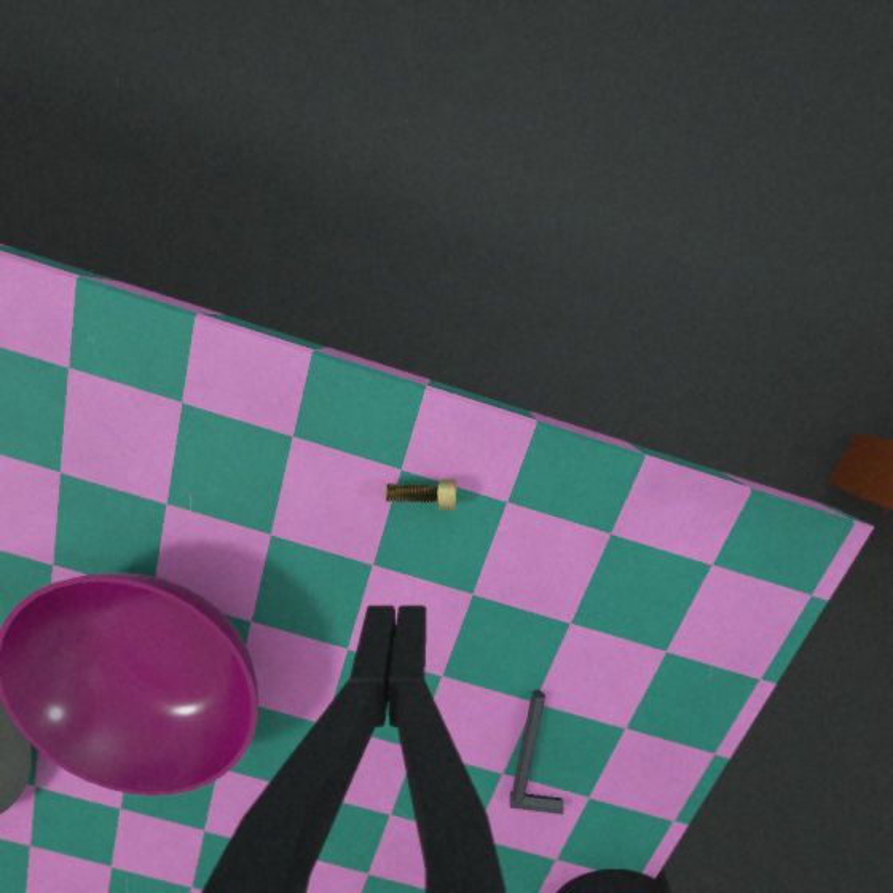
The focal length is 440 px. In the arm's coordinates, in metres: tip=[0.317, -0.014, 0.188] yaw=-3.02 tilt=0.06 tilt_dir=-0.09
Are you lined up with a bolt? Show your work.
Bolt: at (424, 493)
Spot straight below the gripper: (427, 488)
Offset right in the image: about -0.001 m
Offset up in the image: about -0.002 m
Image right, in the arm's axes = (cos(yaw), sin(yaw)) = (cos(-3.02), sin(-3.02)) = (-0.993, -0.121)
Image up, in the arm's axes = (-sin(yaw), cos(yaw)) = (0.121, -0.993)
Move = offset right * image right + offset up * image up = -0.001 * (-0.993, -0.121) + (-0.002) * (0.121, -0.993) = (0.001, 0.002) m
New position = tip + move = (0.317, -0.014) + (0.001, 0.002) = (0.318, -0.012) m
Distance to move = sqrt(0.001^2 + 0.002^2) = 0.002 m
Lined up (within 0.02 m)? 0.002 < 0.02, so yes
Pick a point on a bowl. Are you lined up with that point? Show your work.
Bowl: at (129, 683)
Spot straight below the gripper: (427, 488)
Offset right in the image: about -0.180 m
Offset up in the image: about -0.133 m
Image right, in the arm's axes = (cos(yaw), sin(yaw)) = (cos(-3.02), sin(-3.02)) = (-0.993, -0.121)
Image up, in the arm's axes = (-sin(yaw), cos(yaw)) = (0.121, -0.993)
Move = offset right * image right + offset up * image up = -0.180 * (-0.993, -0.121) + (-0.133) * (0.121, -0.993) = (0.163, 0.154) m
New position = tip + move = (0.317, -0.014) + (0.163, 0.154) = (0.480, 0.140) m
Distance to move = sqrt(0.163^2 + 0.154^2) = 0.224 m
Lined up (within 0.02 m)? 0.224 >= 0.02, so no
